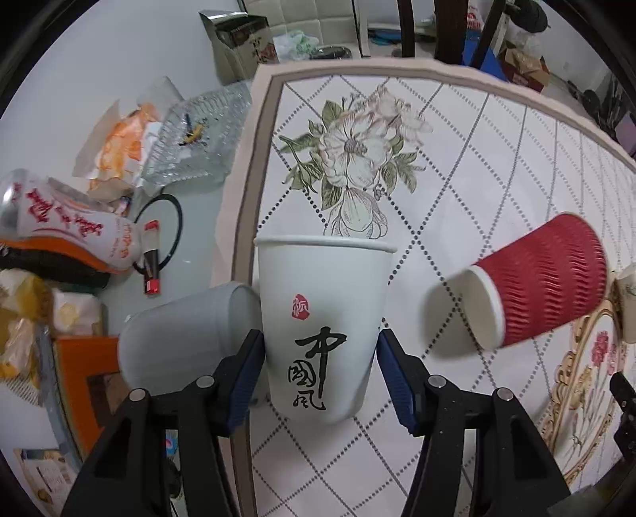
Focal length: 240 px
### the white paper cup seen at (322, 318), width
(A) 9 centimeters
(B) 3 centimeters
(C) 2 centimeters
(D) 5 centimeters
(D)

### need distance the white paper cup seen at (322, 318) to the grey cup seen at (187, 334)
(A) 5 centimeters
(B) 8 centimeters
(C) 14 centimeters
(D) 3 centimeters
(B)

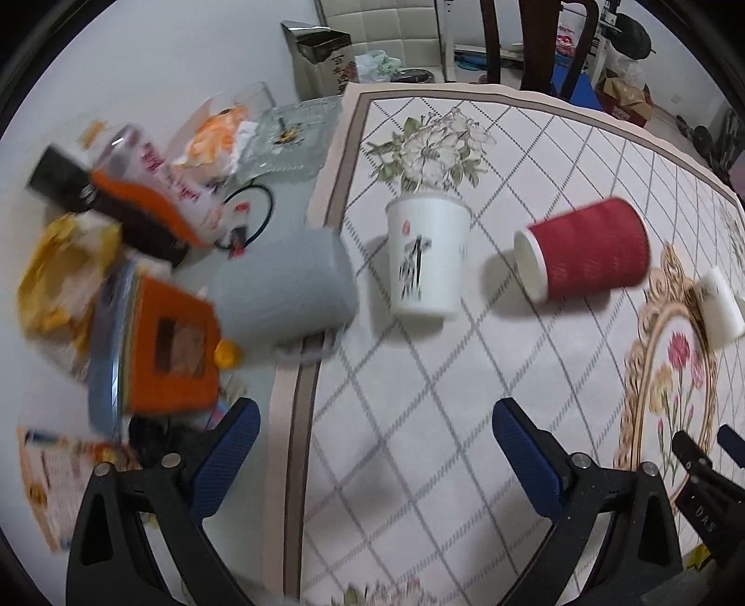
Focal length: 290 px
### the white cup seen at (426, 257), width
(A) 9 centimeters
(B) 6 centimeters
(B)

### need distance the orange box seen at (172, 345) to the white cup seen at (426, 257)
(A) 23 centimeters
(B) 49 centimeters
(A)

